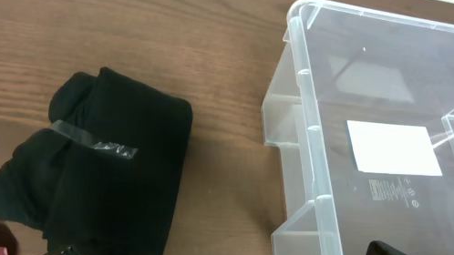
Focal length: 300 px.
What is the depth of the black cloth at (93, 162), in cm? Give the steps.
Real span ≈ 13.9 cm
Edge pixels: (21, 144), (177, 184)
Span in pixels = √((177 - 21)² + (184 - 144)²) = 161 px
Depth = focal length × real span / span in pixels = 300 × 13.9 / 161 = 25.9 cm
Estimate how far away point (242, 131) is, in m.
0.356
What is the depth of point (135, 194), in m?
0.256
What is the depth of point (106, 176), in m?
0.253
